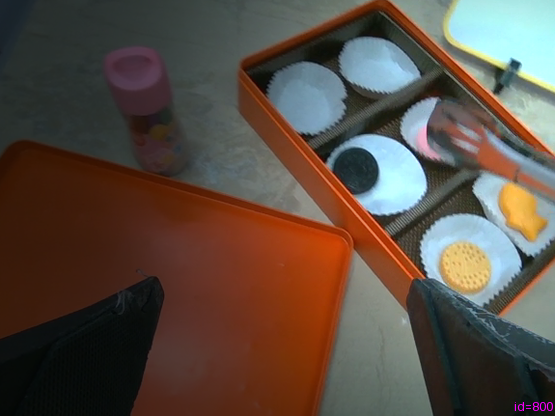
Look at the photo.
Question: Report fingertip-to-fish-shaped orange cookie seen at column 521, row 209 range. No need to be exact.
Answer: approx 34 cm

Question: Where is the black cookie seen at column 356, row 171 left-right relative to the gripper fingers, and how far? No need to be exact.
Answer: It comes to 5 cm right.

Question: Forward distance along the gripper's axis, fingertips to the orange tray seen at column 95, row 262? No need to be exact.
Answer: 12 cm in the pointing direction.

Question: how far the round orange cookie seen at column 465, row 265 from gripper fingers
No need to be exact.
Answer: My estimate: 27 cm.

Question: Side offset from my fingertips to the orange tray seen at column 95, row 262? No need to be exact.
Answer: From here, 18 cm left.

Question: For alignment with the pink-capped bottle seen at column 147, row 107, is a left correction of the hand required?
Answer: yes

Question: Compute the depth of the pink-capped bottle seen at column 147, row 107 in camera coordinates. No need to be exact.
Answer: I'd estimate 30 cm.

